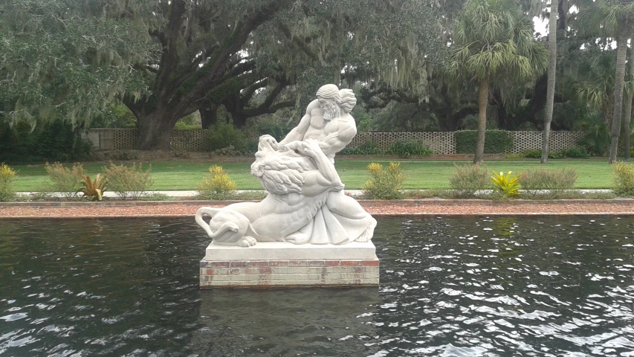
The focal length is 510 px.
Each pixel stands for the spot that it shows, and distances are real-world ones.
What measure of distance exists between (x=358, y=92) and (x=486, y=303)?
34897 millimetres

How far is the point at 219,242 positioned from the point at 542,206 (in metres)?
7.93

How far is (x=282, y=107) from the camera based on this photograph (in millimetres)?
30500

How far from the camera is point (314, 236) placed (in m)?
5.55

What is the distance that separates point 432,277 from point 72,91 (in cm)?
1496

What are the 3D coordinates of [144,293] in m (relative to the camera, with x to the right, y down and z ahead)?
(-1.77, 1.18, 5.29)

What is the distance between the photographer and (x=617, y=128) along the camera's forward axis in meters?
22.2

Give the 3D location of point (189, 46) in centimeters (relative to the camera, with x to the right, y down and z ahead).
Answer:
(-623, -643, 2506)

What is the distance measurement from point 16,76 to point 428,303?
1660cm

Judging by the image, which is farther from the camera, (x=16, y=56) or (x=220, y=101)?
(x=220, y=101)

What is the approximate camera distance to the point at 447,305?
4.94m

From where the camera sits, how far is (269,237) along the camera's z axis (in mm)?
5582

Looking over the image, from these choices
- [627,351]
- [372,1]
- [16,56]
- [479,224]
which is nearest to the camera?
[627,351]

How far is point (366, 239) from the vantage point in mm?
5645

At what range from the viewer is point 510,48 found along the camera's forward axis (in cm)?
2052

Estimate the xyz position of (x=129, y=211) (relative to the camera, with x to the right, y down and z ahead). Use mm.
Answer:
(-3848, 680, 10570)

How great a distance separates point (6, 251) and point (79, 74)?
10934 mm

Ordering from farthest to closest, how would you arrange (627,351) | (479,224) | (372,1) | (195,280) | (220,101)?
1. (220,101)
2. (372,1)
3. (479,224)
4. (195,280)
5. (627,351)

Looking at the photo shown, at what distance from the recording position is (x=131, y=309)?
15.9 ft

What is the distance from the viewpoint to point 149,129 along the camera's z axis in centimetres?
2548

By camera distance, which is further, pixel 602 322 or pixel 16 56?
pixel 16 56

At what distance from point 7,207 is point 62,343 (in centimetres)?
844

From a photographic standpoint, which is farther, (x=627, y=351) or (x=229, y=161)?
(x=229, y=161)
